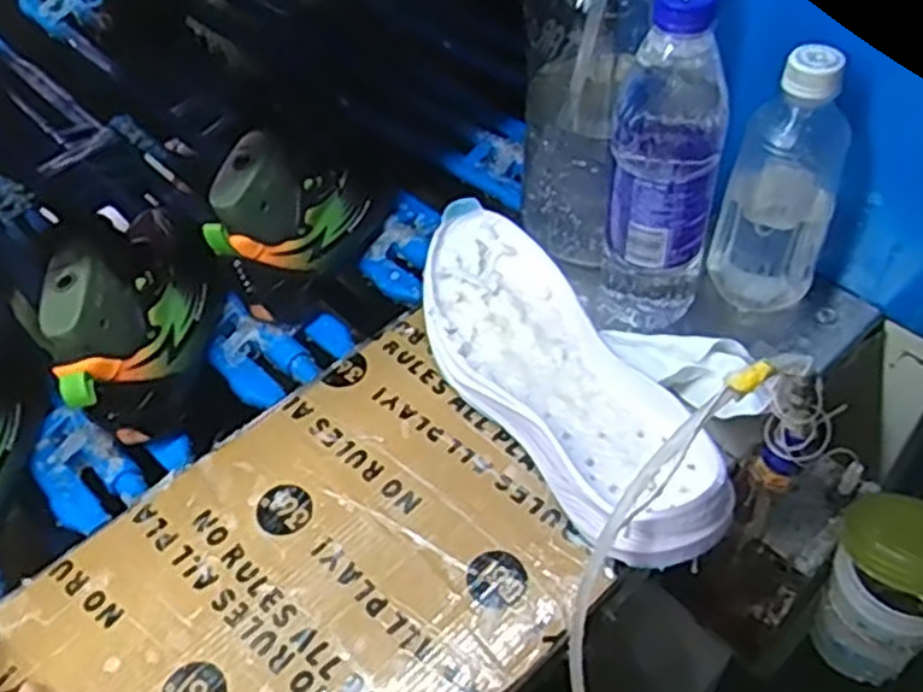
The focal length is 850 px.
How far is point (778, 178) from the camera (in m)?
0.505
